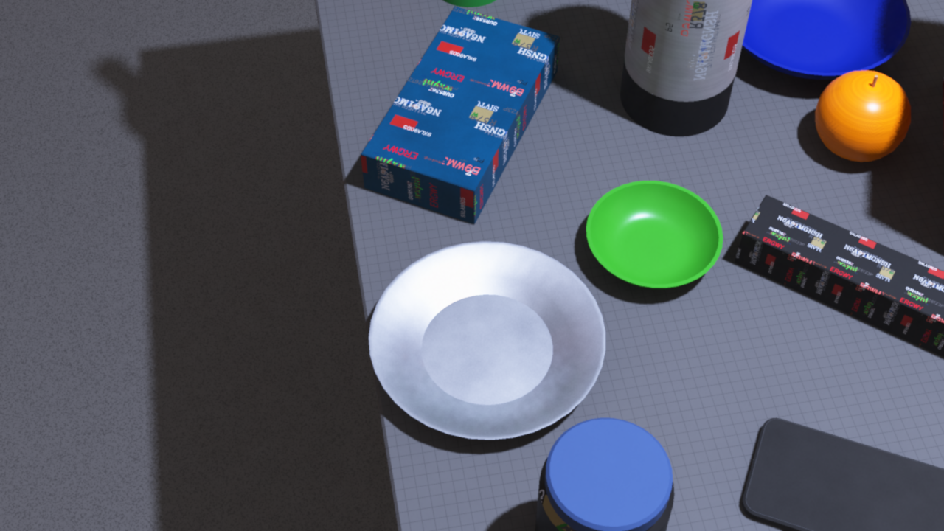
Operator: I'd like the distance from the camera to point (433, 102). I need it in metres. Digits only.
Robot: 0.987
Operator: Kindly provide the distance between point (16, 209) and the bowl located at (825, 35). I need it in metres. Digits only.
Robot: 1.270
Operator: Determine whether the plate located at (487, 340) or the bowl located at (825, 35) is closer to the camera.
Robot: plate
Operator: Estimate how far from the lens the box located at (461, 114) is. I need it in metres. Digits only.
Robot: 0.979
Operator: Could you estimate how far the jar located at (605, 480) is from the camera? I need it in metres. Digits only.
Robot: 0.719
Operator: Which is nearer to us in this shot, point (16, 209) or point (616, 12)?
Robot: point (616, 12)
